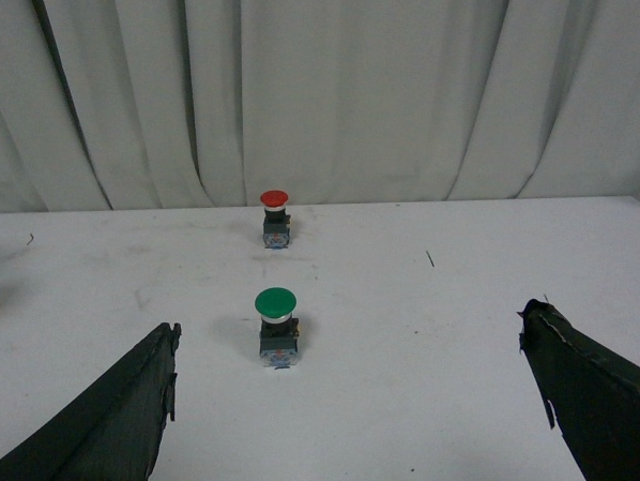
In the photo, the green button is found to the left of the gripper.
Moving straight along its axis, the tool tip reaches the level of the green button after 225 millimetres.
